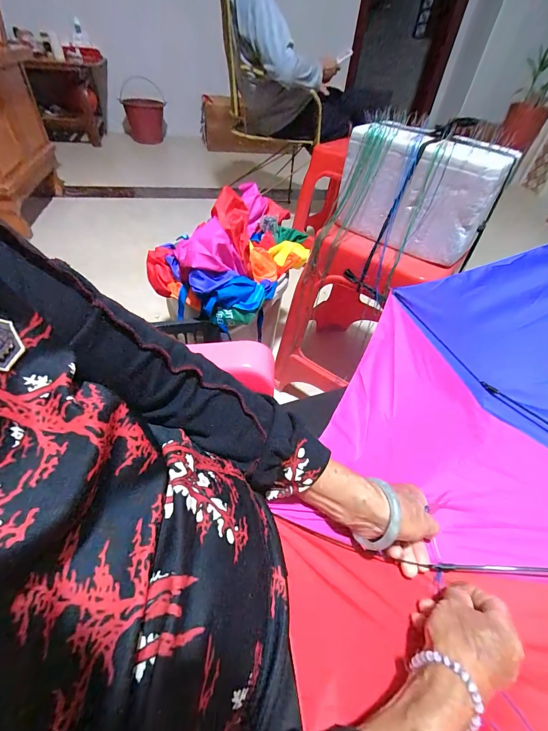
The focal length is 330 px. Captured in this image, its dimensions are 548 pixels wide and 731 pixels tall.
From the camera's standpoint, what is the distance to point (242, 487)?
0.287m

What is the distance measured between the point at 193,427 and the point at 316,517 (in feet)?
0.563

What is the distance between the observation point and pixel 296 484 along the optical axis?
0.326m

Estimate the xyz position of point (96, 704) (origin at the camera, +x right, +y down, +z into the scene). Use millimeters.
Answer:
(-84, 160, 154)

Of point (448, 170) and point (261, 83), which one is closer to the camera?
point (448, 170)

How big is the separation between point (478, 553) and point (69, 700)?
1.321ft

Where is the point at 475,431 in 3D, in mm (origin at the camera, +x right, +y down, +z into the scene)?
(286, 94, 465)

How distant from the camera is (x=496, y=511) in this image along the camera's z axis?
0.402m

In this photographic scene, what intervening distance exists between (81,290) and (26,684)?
208 mm

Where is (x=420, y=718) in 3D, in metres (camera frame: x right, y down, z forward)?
(0.097, 0.232, 0.215)

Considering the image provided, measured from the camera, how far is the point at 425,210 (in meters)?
0.607

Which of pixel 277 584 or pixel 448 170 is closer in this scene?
pixel 277 584

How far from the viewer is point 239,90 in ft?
4.639

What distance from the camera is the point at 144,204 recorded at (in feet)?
5.486

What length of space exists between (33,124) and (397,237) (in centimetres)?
180.5

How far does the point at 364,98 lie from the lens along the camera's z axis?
1.452 m

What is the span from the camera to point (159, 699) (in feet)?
0.550

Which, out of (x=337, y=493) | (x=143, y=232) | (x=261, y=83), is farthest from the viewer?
(x=143, y=232)

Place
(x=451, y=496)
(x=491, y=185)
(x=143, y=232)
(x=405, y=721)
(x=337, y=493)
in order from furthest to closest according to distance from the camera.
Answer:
(x=143, y=232)
(x=491, y=185)
(x=451, y=496)
(x=337, y=493)
(x=405, y=721)

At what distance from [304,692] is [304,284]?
70.7 cm

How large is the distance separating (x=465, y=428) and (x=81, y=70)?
287.4cm

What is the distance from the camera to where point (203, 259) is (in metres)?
0.679

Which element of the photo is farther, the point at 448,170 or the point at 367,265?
the point at 367,265
